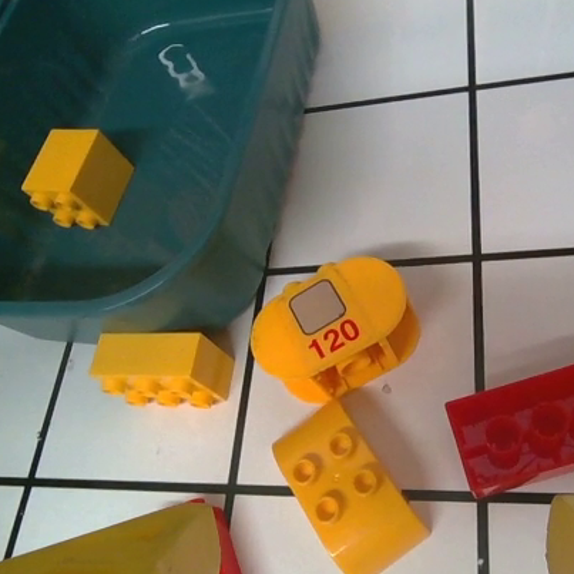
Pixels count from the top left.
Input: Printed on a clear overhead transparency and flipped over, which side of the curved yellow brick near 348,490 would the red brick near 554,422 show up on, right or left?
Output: Left.
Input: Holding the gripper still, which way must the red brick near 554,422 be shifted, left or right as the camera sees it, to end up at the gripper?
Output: Left.
